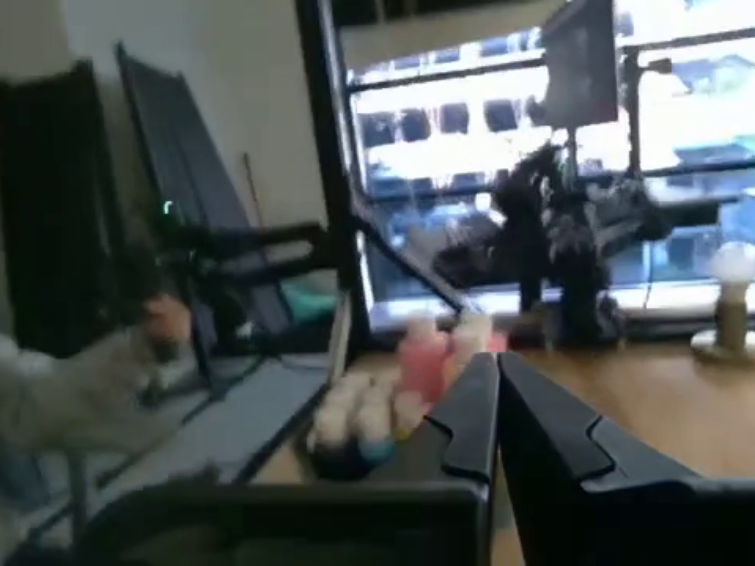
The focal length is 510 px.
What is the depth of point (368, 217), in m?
0.789
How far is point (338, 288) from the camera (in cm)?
81.2
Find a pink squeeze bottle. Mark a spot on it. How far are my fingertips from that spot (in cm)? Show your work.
Where the fingertips would meet: at (504, 370), depth ≈ 10.9 cm
Pink squeeze bottle: at (422, 351), depth ≈ 45.8 cm
Ahead = object depth − fingertip depth = 45.8 − 10.9 = 34.9 cm
Right of the fingertips ≈ -4.0 cm
Down from the fingertips ≈ 4.2 cm
Distance = √(ahead² + right² + down²) = √(34.9² + (-4.0)² + 4.2²) = 35.4 cm
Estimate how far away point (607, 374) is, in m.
0.685
